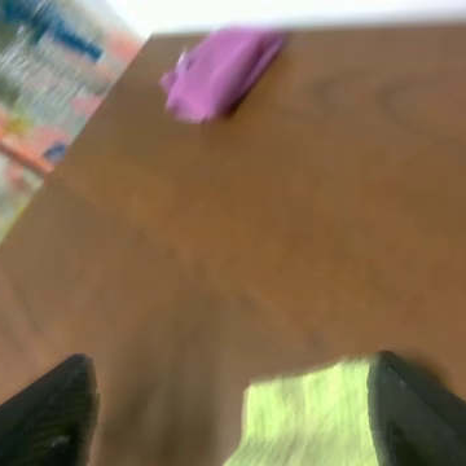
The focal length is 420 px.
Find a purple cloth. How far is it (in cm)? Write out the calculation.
Location: (220, 69)
Edge pixels: (174, 116), (256, 29)
Size in the image = sqrt((256 - 174)^2 + (116 - 29)^2) = 120 px
Real size ≈ 16.3 cm
Distance = focal length * real size / size in the image = 420 * 16.3 / 120 = 57.0 cm
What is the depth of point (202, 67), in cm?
57.6
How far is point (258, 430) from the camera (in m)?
0.34
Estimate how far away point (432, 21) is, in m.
0.43
